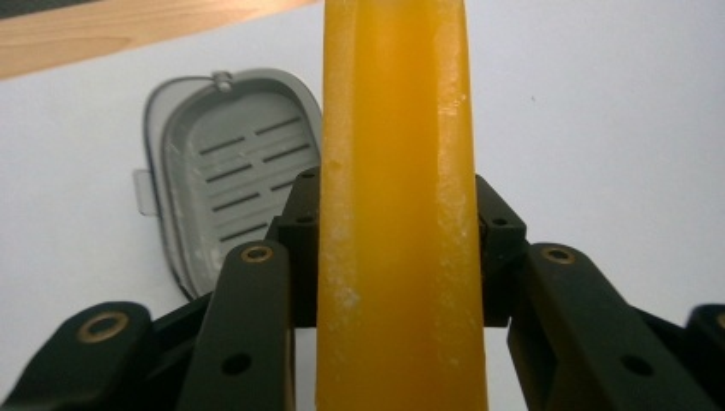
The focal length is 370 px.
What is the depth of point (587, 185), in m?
0.262
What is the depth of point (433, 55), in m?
0.080
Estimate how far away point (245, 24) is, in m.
0.257
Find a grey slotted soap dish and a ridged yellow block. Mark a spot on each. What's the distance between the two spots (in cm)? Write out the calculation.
Grey slotted soap dish: at (233, 125), depth ≈ 19.6 cm
Ridged yellow block: at (400, 362), depth ≈ 6.8 cm
Offset across the image ≈ 10.3 cm
Depth offset = 19.6 - 6.8 = 12.8 cm
Distance = sqrt(offset across the image^2 + depth offset^2) = sqrt(10.3^2 + 12.8^2) = 16.4 cm
